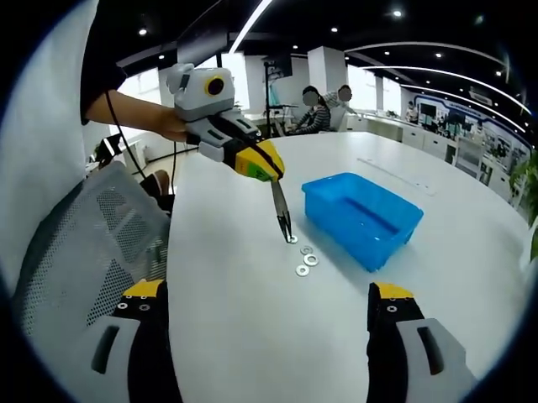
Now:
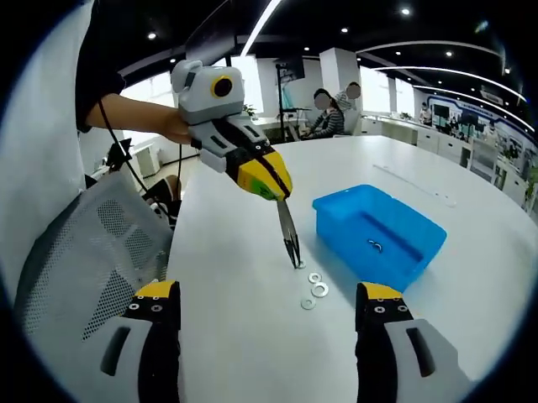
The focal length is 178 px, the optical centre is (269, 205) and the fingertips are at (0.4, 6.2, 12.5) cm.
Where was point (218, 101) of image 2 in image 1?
[212, 99]
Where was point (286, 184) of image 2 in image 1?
[279, 166]
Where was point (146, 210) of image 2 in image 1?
[144, 197]
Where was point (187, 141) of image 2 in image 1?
[182, 138]
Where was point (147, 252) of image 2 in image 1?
[145, 237]
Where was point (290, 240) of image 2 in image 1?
[282, 216]
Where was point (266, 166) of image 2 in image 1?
[260, 152]
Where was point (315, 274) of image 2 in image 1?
[306, 247]
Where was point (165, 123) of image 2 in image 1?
[159, 122]
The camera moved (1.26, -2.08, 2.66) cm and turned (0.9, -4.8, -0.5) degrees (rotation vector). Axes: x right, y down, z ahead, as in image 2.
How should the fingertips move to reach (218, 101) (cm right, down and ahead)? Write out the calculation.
Match in image 1: (212, 99)
Lens distortion: too large to triangulate
Depth by eye ≈ 16.8 cm
Right of the camera ≈ -5.7 cm
Down from the camera ≈ -11.6 cm
Offset = (right, down, depth) − fingertips = (-5.7, -11.6, 16.8) − (0.4, 6.2, 12.5) = (-6.1, -17.8, 4.3) cm
Would closing now pinch that exact spot? no
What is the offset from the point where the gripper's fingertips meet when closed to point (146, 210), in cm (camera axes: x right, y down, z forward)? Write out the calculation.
Match in image 1: (144, 197)
Lens distortion: noticeable, but triangulation still works here
Without the rotation = (144, 197) rotated by (-0.9, 4.8, 0.5) degrees = (165, 199)
Parallax in x = 165 − 146 = 19 px
Pixels from centre = 165 − 269 = -104 px
Depth = (focal length × move right − pixels from centre × move ahead) ÷ parallax = (178 × 1.26 − (-104) × 2.66) ÷ 19 = (224.28 − (-276.64)) ÷ 19 = 500.92 ÷ 19 = 26.4 cm
Right of the camera ≈ -22.1 cm
Down from the camera ≈ 0.9 cm
Offset = (right, down, depth) − fingertips = (-22.1, 0.9, 26.4) − (0.4, 6.2, 12.5) = (-22.5, -5.3, 13.9) cm
Would closing now pinch that exact spot? no
